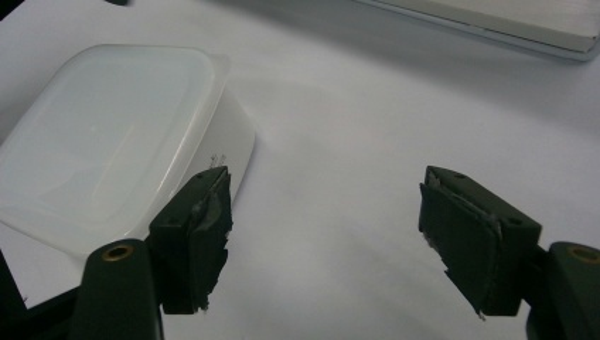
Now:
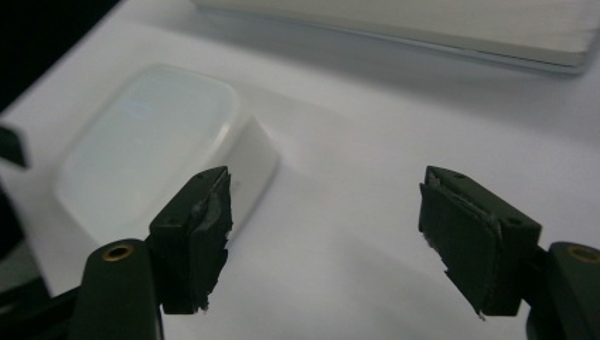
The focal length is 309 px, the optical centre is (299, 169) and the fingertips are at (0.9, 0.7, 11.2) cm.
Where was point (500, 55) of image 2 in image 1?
[506, 35]
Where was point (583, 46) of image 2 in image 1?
[595, 30]
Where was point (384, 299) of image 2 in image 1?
[380, 289]
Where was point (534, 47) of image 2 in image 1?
[544, 28]
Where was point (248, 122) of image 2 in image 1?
[224, 98]
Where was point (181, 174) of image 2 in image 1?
[154, 159]
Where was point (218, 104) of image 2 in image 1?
[193, 77]
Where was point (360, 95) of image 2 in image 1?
[351, 71]
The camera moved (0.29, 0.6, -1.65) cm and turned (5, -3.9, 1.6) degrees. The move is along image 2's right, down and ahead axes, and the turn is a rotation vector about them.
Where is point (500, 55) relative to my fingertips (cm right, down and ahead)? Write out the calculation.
In image 1: (506, 35)
Lens distortion: small
With the camera's turn undone = (506, 35) rotated by (-5, 3.9, -1.6) degrees = (526, 54)
Parallax in x = 526 - 500 = 26 px
Pixels from centre = 526 - 299 = 227 px
Depth = (focal length * move right - pixels from centre * move ahead) / parallax = (309 * 0.29 - 227 * (-1.65)) / 26 = (89.61 - (-374.55)) / 26 = 464.16 / 26 = 17.9 cm
Right of the camera ~ 11.8 cm
Down from the camera ~ -6.7 cm
Offset = (right, down, depth) - fingertips = (11.8, -6.7, 17.9) - (0.9, 0.7, 11.2) = (10.9, -7.4, 6.7) cm
Between the fingers? no
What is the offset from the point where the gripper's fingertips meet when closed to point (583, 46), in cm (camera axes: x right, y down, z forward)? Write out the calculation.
In image 1: (595, 30)
Lens distortion: small
With the camera's turn undone = (595, 30) rotated by (-5, 3.9, -1.6) degrees = (622, 44)
Parallax in x = 622 - 583 = 39 px
Pixels from centre = 622 - 299 = 323 px
Depth = (focal length * move right - pixels from centre * move ahead) / parallax = (309 * 0.29 - 323 * (-1.65)) / 39 = (89.61 - (-532.95)) / 39 = 622.56 / 39 = 16.0 cm
Right of the camera ~ 14.8 cm
Down from the camera ~ -6.5 cm
Offset = (right, down, depth) - fingertips = (14.8, -6.5, 16.0) - (0.9, 0.7, 11.2) = (13.9, -7.2, 4.8) cm
Between the fingers? no
